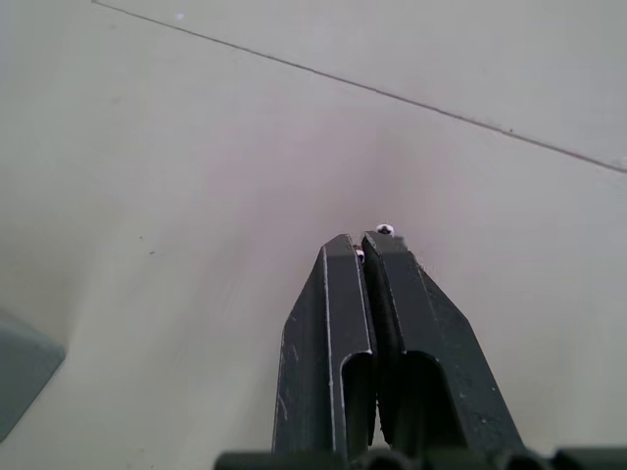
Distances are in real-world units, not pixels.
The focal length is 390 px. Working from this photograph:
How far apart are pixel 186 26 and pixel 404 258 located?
0.209 metres

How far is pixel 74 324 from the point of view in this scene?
136 mm

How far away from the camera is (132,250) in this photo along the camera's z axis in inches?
5.81

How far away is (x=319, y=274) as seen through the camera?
0.244 ft

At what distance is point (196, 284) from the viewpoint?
0.137m

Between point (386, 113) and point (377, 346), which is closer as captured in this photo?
point (377, 346)

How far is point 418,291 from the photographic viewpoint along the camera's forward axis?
0.221 feet

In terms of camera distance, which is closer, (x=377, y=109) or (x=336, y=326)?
(x=336, y=326)

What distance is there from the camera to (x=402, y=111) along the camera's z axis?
6.68 inches

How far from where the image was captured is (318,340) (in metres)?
0.062

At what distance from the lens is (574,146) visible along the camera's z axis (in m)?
0.151

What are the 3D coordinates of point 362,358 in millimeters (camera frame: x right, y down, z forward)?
(8, 20, 60)

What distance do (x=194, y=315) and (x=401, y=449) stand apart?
8.9cm

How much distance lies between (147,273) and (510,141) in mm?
152

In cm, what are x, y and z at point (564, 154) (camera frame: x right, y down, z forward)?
(9.9, -3.1, 14.9)

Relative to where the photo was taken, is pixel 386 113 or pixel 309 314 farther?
pixel 386 113

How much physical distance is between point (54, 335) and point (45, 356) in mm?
11

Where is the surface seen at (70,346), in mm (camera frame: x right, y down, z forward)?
(-86, 40, 133)

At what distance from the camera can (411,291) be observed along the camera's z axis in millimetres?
67

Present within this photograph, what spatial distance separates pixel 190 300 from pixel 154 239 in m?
0.032

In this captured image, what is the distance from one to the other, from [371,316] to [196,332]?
0.270 feet
